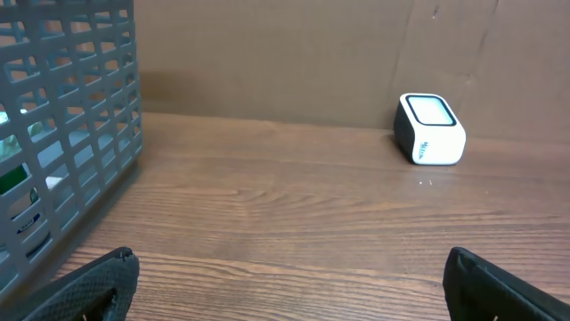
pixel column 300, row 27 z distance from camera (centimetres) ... 54
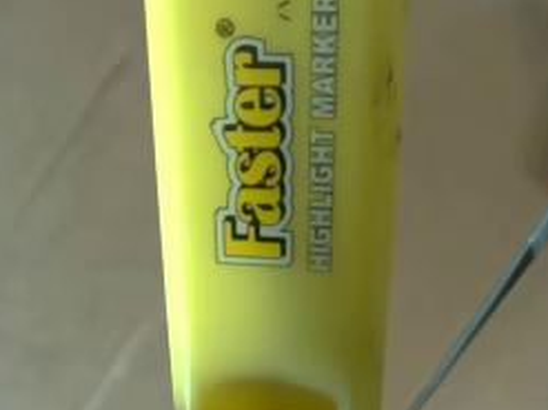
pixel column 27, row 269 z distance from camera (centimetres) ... 41
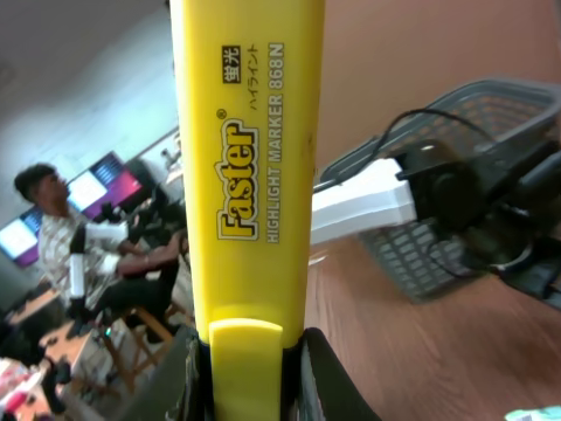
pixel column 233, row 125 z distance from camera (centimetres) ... 6
